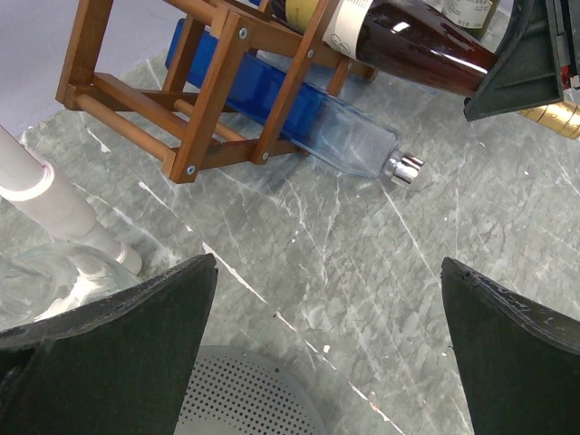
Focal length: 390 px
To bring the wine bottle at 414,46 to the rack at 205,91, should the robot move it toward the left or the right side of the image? Left.
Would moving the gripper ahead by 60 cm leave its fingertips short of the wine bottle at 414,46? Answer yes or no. No.
